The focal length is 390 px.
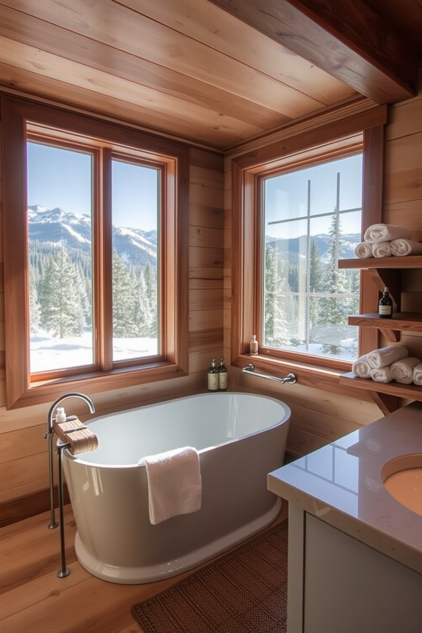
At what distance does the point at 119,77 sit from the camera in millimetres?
1904

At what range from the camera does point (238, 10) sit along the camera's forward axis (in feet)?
4.00

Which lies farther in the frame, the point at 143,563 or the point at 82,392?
the point at 82,392

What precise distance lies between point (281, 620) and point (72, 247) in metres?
2.16

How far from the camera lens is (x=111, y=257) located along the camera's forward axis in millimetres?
2533

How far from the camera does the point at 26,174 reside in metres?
2.12

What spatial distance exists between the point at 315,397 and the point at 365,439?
112 centimetres

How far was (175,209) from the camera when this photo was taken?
275 cm

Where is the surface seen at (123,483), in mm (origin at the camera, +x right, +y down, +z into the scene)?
(-371, 707, 1672)

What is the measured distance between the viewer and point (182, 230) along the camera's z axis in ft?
9.07

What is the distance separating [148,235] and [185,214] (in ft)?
0.99

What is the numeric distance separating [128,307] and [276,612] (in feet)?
6.08

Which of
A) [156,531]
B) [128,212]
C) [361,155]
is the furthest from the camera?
[128,212]

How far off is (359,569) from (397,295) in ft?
4.40

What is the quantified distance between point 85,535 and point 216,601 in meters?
0.66

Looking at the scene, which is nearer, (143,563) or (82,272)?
(143,563)

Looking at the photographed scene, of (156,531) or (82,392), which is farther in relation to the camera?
(82,392)

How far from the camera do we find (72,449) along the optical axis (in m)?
1.77

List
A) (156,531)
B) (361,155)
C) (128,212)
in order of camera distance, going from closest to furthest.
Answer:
(156,531), (361,155), (128,212)

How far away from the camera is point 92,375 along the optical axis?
2.46m

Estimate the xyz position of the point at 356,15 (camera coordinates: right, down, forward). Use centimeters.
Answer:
(53, -110, 144)

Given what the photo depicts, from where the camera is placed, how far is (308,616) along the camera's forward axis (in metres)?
1.01

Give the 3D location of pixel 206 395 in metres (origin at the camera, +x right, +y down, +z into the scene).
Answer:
(-0.03, 0.55, 2.72)
